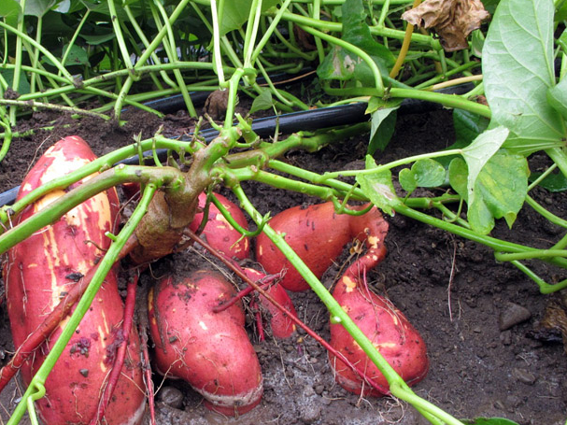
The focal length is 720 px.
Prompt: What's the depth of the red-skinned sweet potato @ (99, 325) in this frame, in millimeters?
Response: The depth is 544 mm.

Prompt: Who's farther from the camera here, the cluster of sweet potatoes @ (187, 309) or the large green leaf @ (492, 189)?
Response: The cluster of sweet potatoes, it's more distant.

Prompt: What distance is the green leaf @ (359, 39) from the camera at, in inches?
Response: Looks like 23.9 in.

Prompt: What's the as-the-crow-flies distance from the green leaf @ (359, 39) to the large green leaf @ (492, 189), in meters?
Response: The distance is about 0.188 m.

